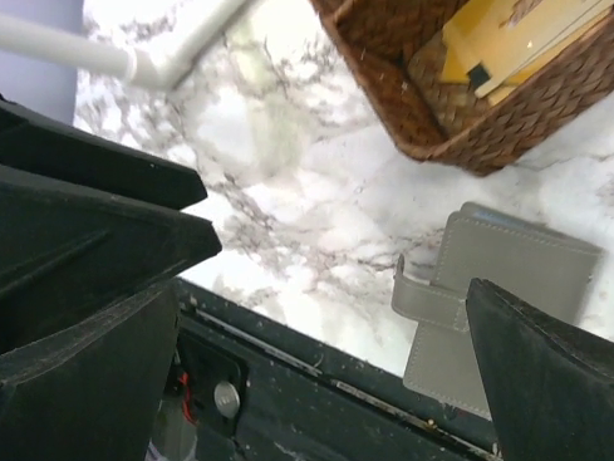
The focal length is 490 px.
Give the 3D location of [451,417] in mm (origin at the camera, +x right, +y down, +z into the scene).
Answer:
(92, 119, 308)

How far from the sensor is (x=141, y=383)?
126mm

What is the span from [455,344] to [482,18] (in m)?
0.183

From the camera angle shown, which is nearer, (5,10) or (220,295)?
(220,295)

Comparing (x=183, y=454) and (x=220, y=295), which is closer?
(x=220, y=295)

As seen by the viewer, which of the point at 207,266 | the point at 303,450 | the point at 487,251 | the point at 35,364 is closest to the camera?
the point at 35,364

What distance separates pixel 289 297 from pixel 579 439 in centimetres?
30.8

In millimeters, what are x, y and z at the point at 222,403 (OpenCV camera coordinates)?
(-71, 147, 424)

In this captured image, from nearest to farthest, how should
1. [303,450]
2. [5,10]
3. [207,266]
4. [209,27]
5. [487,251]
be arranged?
[487,251] < [303,450] < [209,27] < [207,266] < [5,10]

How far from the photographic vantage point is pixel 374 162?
0.328 metres

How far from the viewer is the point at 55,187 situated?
147 mm

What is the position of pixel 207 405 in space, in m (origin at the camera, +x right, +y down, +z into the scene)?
(-0.086, 0.153, 0.438)

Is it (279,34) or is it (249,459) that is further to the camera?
(249,459)

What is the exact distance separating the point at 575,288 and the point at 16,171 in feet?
0.787

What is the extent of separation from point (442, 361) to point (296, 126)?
0.201 m

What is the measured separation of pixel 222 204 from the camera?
1.399 ft

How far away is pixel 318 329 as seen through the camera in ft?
1.194

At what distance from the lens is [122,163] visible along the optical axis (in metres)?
0.198

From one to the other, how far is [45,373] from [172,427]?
42.9cm

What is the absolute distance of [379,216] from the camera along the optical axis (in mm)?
327

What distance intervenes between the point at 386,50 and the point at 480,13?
0.057m

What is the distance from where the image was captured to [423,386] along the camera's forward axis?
0.883 feet

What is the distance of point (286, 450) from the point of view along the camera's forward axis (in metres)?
0.384
